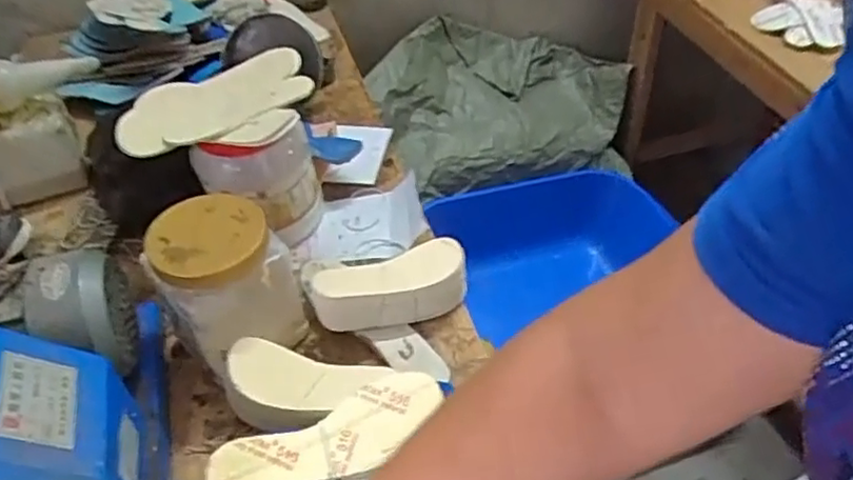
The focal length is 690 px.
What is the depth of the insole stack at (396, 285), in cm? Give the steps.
Endpoints: (314, 312), (465, 269)
Actual span ≈ 17.9 cm
Apparent span = sqrt((465 - 314)^2 + (312 - 269)^2) = 157 px
Depth = focal length * actual span / apparent span = 690 * 17.9 / 157 = 78.7 cm
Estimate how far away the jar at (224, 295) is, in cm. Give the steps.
Endpoints: (211, 194), (289, 347)
Actual span ≈ 18.4 cm
Apparent span = sqrt((289 - 211)^2 + (347 - 194)^2) = 172 px
Depth = focal length * actual span / apparent span = 690 * 18.4 / 172 = 73.8 cm
